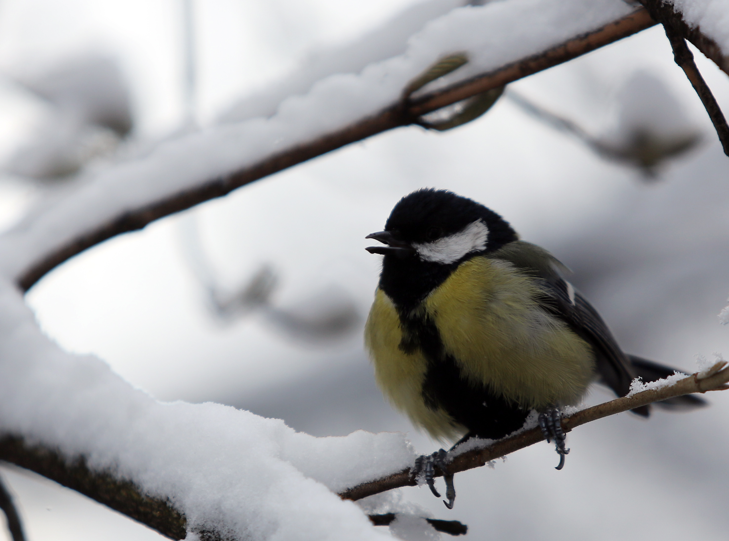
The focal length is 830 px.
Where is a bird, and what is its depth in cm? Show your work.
Position in the image: (484, 330)
Edges: (367, 237), (647, 415)
Size in pixels = √((647 - 367)² + (415 - 237)²) = 332 px
Physical size ≈ 9.2 cm
Distance from the camera = focal length · physical size / size in pixels = 830 · 9.2 / 332 = 23.0 cm
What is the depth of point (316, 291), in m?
0.29
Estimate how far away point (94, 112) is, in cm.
24.4
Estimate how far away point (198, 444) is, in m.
0.15
